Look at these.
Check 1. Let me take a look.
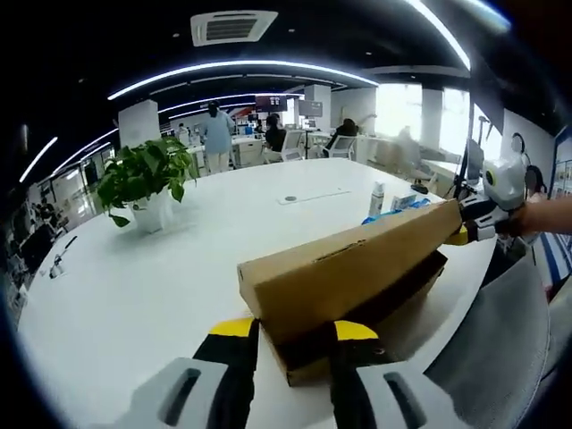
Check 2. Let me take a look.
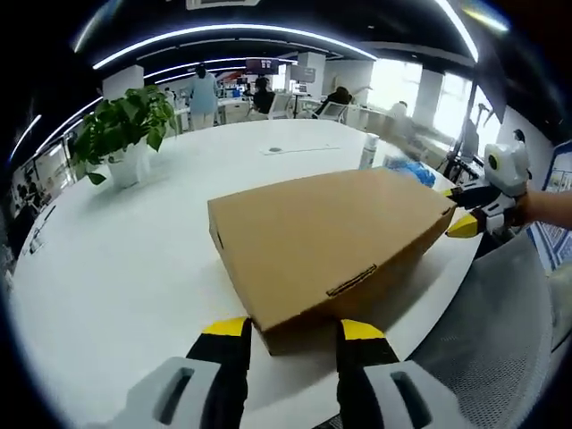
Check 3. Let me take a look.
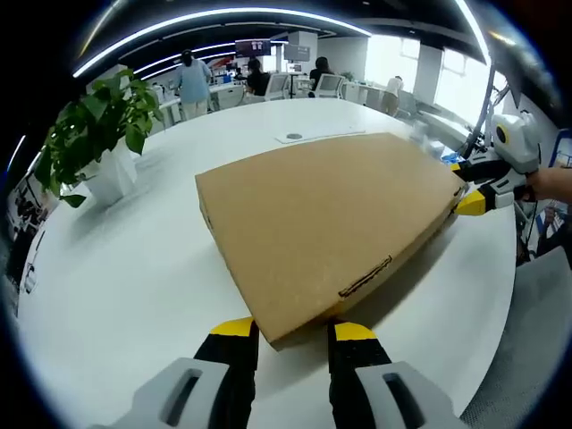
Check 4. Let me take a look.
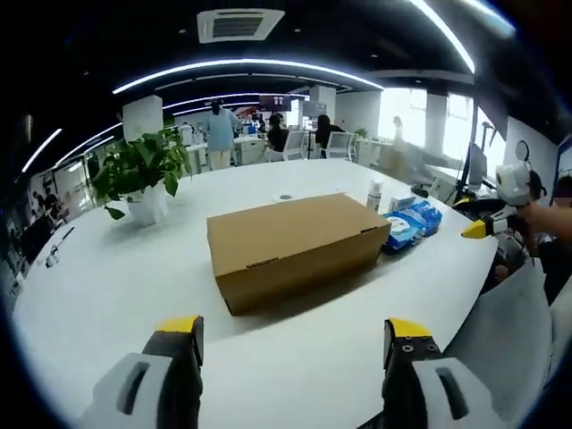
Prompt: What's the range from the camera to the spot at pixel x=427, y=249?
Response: It's about 39.0 centimetres away.

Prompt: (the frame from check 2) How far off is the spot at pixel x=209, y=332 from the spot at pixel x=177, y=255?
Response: It comes to 20.5 centimetres.

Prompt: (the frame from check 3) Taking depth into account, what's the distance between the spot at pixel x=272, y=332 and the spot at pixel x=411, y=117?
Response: I get 310.5 centimetres.

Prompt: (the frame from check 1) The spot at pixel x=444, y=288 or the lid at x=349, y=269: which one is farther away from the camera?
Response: The spot at pixel x=444, y=288 lies farther out.

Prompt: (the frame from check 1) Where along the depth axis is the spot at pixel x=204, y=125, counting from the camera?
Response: Looks like 213.1 centimetres.

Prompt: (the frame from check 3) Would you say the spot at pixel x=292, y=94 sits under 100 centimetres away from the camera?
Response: No.

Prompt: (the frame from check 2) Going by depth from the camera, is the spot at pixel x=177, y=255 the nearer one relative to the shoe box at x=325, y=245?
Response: No.

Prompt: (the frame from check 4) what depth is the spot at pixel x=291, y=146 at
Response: Its depth is about 260.2 centimetres.

